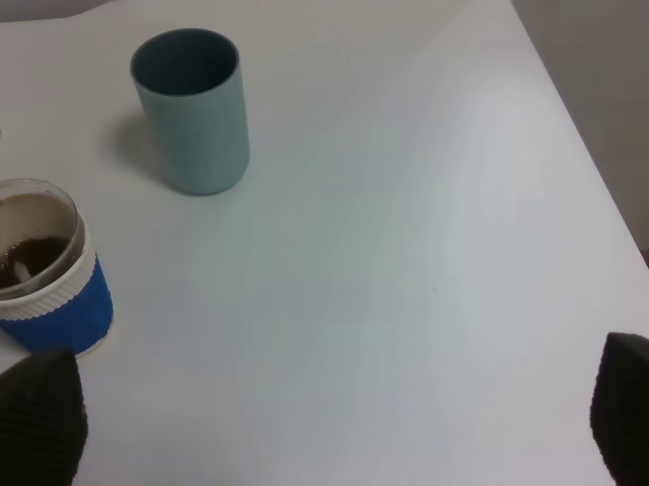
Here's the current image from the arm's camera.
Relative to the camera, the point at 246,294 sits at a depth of 40 cm.
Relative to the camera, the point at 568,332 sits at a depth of 38 cm.
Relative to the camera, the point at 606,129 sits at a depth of 86 cm.
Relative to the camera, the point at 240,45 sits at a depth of 57 cm.
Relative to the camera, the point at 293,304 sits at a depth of 39 cm.
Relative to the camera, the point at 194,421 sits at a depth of 34 cm.
